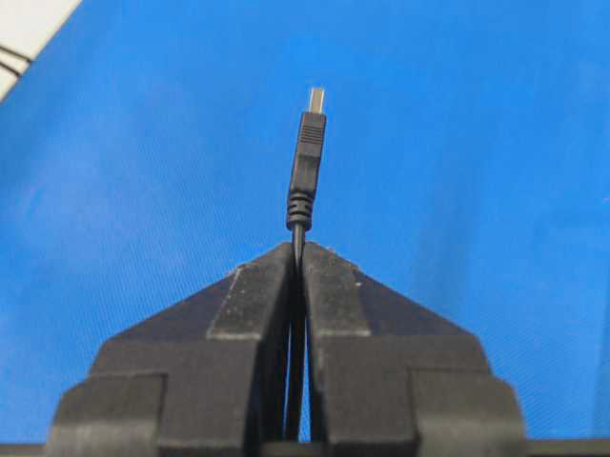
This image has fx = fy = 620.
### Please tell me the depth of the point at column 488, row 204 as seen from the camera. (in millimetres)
around 262 mm

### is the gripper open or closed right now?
it's closed, with the fingers pinched around the cable.

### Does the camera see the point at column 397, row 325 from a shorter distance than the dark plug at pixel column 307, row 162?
yes

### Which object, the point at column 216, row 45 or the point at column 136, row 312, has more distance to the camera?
the point at column 216, row 45

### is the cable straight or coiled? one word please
straight

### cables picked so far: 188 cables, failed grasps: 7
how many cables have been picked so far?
188 cables

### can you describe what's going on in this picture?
a black cable with a metal-tipped connector is held between two dark gripper fingers, with the connector pointing away from the camera. behind it is a plain blue surface, and there's a bit of something whitish in the top left corner.

